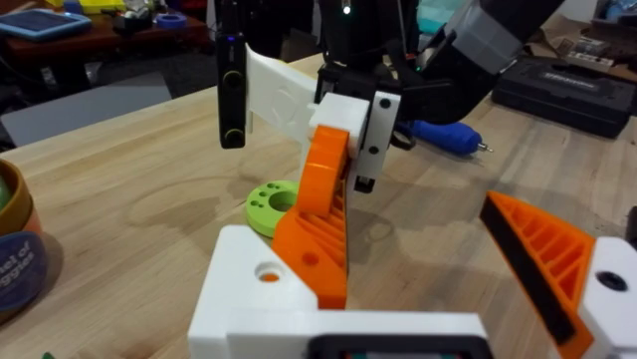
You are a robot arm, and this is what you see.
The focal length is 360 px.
**Question:** Depth of the holder at 263,216 from the viewer? Measure in metres.
**Answer:** 0.388 m

**Question:** Tell which is farther away: the point at 333,157 or the point at 478,23.
**Answer:** The point at 478,23

**Question:** Need to know if the point at 538,234 is further from the camera than the point at 480,233.
**Answer:** No

**Question:** Between the point at 242,265 and the point at 91,282, how much farther out is the latter? Measure in metres.
**Answer:** 0.246 m

**Question:** Can you measure the point at 242,265 to the point at 480,233? Measure in metres.
**Answer:** 0.390 m

**Question:** The point at 141,314 — depth? Measure in metres.
**Answer:** 0.310 m

**Question:** How far are the holder at 263,216 and the point at 478,23 from each other? Measure in metres.
**Answer:** 0.266 m

